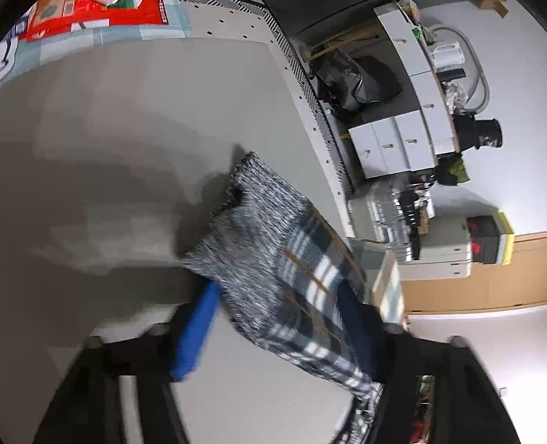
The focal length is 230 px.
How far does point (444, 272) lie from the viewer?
1.281 metres

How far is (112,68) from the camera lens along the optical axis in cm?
10.5

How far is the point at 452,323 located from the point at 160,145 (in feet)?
9.197

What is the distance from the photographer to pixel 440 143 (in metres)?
0.982

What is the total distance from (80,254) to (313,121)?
1204mm

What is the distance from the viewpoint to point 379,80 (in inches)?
46.80

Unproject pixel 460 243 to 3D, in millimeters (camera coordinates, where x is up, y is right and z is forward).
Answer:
(-130, 1189, 1132)

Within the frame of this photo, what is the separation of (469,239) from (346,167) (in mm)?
970

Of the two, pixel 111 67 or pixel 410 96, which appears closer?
pixel 111 67

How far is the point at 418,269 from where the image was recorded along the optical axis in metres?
1.405

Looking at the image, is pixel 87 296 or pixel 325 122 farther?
pixel 325 122

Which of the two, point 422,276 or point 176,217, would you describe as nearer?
point 176,217

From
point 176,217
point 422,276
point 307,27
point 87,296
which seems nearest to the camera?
point 87,296

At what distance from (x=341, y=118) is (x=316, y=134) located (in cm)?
33.6

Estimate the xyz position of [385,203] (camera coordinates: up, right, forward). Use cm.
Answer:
(9.7, 58.1, 111.2)

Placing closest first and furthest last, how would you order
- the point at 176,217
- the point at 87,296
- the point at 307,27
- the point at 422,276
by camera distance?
the point at 87,296 → the point at 176,217 → the point at 307,27 → the point at 422,276

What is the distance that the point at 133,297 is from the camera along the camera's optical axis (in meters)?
0.110

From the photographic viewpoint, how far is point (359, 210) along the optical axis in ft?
3.987

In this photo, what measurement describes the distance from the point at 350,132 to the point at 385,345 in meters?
1.383

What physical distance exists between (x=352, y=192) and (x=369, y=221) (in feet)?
0.714

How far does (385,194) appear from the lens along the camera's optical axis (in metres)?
1.093

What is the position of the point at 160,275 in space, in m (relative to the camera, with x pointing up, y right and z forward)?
(-0.031, -0.067, 0.124)

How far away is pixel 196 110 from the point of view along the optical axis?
15.4cm
